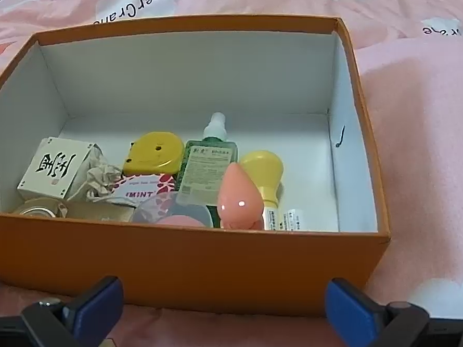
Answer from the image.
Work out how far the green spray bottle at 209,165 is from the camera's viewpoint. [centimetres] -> around 31.8 cm
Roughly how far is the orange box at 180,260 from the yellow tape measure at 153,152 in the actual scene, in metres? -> around 0.158 m
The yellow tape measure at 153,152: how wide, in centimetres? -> around 5.0 cm
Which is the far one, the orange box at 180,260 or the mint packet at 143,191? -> the mint packet
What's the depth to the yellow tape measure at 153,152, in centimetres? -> around 34.2 cm
